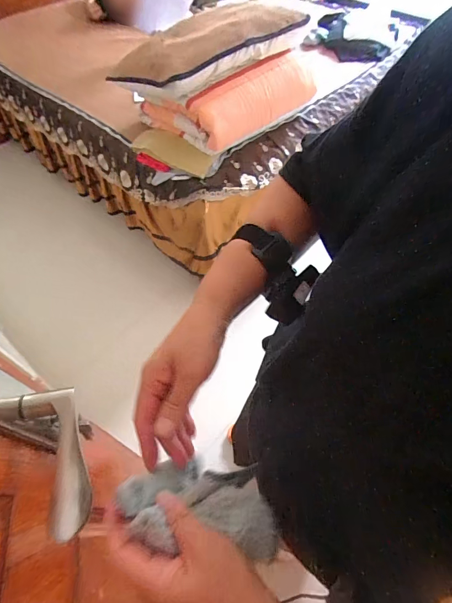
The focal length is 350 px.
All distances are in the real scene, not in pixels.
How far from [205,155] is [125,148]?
1.137 ft

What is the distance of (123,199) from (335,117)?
96.7cm

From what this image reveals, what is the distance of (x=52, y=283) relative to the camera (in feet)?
5.264

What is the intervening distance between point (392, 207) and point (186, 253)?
46.71 inches

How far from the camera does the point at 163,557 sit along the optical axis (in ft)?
0.827

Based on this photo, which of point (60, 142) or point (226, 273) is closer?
point (226, 273)

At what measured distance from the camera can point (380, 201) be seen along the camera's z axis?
12.46 inches

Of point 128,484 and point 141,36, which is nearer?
point 128,484

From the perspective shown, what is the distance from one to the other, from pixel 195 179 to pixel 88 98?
63.7cm

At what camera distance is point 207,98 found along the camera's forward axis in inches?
44.82

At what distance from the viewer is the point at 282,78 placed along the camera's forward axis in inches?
49.47

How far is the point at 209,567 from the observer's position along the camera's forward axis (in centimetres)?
24.6

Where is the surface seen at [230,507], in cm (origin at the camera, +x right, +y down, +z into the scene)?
(0.4, 16.9, 28.6)

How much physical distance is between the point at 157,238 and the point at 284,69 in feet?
2.637

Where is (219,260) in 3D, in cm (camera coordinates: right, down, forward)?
(-0.6, -4.0, 33.8)

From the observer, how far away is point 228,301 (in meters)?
0.326

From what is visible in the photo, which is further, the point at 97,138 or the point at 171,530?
the point at 97,138

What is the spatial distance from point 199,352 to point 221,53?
110.0 centimetres

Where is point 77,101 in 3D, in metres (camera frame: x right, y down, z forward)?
(-0.605, -0.816, 1.428)

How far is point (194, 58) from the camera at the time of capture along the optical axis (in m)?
1.072

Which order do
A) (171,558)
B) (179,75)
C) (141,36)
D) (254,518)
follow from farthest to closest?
(141,36), (179,75), (254,518), (171,558)

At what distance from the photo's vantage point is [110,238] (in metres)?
1.726

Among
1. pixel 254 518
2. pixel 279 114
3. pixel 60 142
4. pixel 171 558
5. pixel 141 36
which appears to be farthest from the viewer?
pixel 141 36
